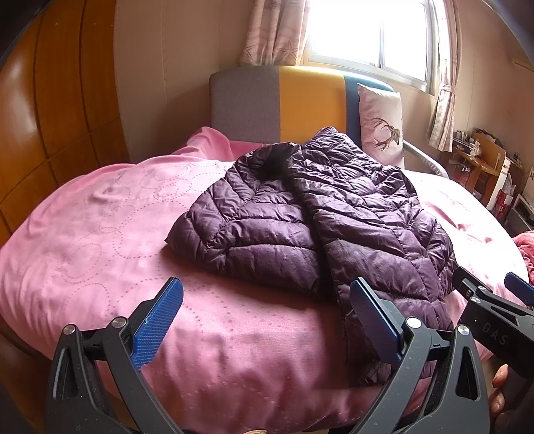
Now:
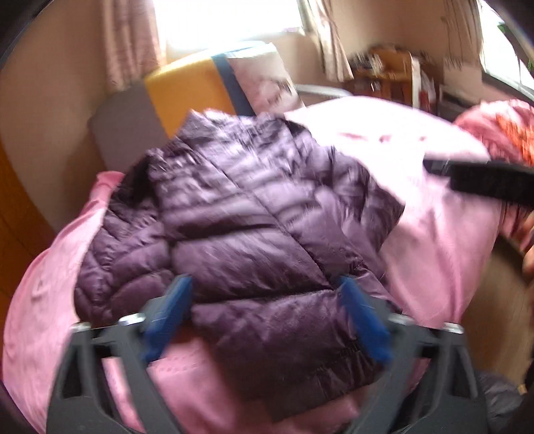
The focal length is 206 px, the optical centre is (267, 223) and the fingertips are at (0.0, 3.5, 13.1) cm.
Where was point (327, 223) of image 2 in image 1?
[431, 267]
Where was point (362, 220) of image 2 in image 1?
[439, 277]
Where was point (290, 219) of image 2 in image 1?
[412, 255]
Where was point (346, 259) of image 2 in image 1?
[438, 289]
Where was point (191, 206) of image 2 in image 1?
[344, 212]
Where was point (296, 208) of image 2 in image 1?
[416, 250]
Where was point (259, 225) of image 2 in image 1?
[395, 251]
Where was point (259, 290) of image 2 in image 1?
[393, 289]
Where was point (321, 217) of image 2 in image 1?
[428, 262]
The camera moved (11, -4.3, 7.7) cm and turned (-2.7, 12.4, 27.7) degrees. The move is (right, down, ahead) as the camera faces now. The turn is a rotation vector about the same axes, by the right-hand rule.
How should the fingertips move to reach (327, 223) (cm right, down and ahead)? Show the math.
Same point in image 1: (431, 267)
Lens distortion: too large to triangulate
Depth ≈ 14.7 cm
Right of the camera = (x − centre x) × depth ÷ focal length = (327 − 267) × 14.7 ÷ 206 = 4.3 cm
Down from the camera = (y − centre y) × depth ÷ focal length = (223 − 223) × 14.7 ÷ 206 = 0.0 cm
Offset = (right, down, depth) − fingertips = (4.3, 0.0, 14.7) − (0.0, 3.5, 13.1) = (4.3, -3.5, 1.6) cm
Between the fingers? no
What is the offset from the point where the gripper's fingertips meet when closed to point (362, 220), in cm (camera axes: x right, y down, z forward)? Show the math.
Same point in image 1: (439, 277)
Lens distortion: too large to triangulate
Depth ≈ 18.3 cm
Right of the camera ≈ 9.2 cm
Down from the camera ≈ -0.3 cm
Offset = (right, down, depth) − fingertips = (9.2, -0.3, 18.3) − (0.0, 3.5, 13.1) = (9.2, -3.8, 5.2) cm
Between the fingers? no
